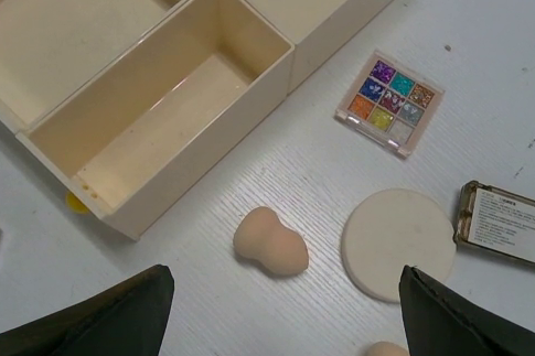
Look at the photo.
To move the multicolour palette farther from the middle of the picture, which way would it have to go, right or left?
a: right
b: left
a
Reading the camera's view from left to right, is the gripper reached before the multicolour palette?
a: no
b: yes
b
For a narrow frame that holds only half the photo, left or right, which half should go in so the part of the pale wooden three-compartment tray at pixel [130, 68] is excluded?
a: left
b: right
b
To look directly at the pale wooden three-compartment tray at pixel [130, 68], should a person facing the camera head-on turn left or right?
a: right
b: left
a
